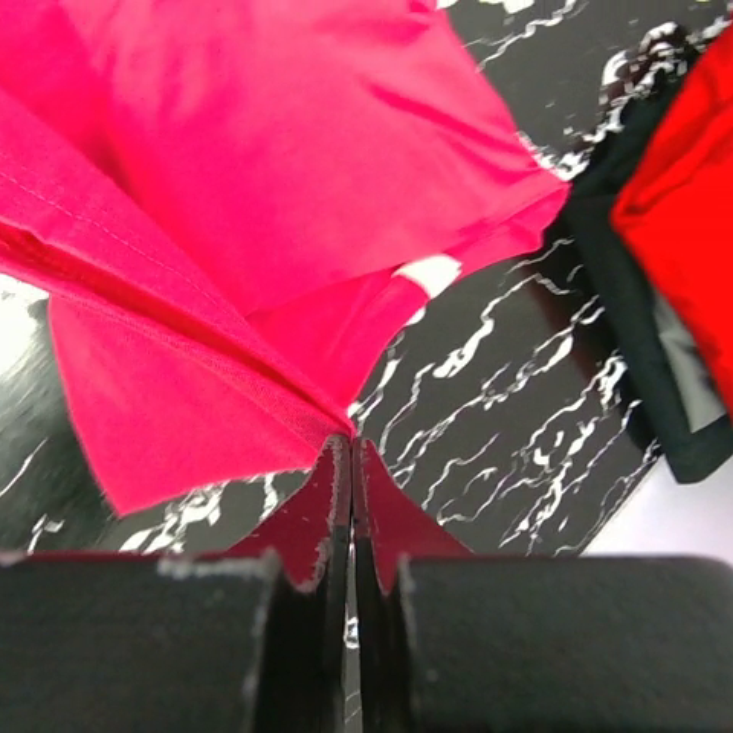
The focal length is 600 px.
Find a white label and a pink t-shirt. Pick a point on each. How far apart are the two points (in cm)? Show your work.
White label: at (429, 275), depth ≈ 34.3 cm
Pink t-shirt: at (245, 153), depth ≈ 29.8 cm
Offset in the image plane ≈ 11.2 cm
Depth offset = 34.3 - 29.8 = 4.5 cm
Distance = sqrt(offset in the image plane^2 + depth offset^2) = sqrt(11.2^2 + 4.5^2) = 12.1 cm
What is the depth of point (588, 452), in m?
0.453
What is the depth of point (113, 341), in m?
0.269
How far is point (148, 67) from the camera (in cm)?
27.3
